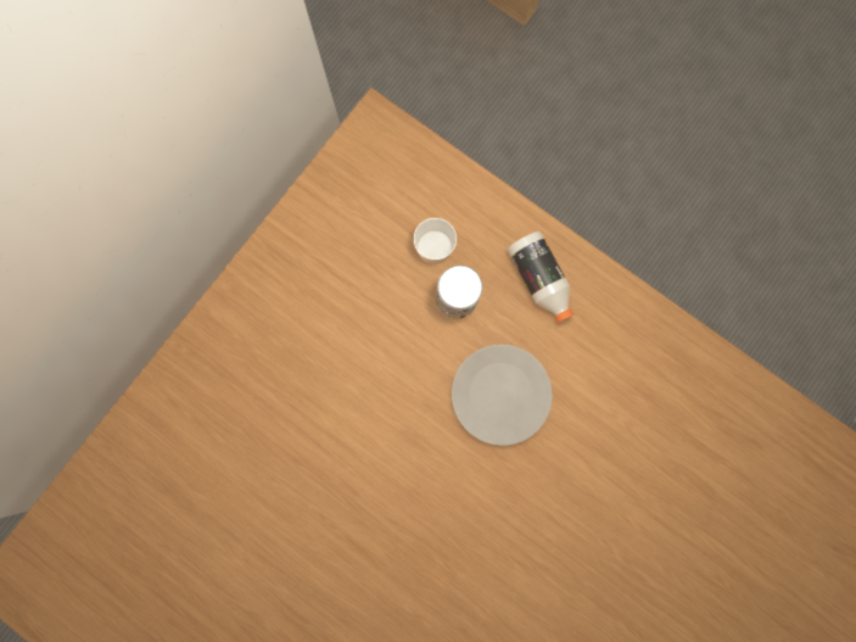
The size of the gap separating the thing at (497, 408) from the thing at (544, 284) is 2.8 inches.
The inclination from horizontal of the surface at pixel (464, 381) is 24 deg.
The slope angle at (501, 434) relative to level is 24 deg.
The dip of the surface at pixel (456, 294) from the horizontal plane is 0 deg.
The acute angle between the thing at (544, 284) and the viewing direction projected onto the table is 29 deg.
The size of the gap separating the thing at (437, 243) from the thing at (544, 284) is 3.7 inches.
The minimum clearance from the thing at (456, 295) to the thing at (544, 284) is 3.1 inches.
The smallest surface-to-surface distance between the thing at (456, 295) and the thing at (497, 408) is 2.5 inches.
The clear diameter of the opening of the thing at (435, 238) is 2.8 inches.
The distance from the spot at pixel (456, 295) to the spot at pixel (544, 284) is 6.4 inches.
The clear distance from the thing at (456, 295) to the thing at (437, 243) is 1.1 inches.
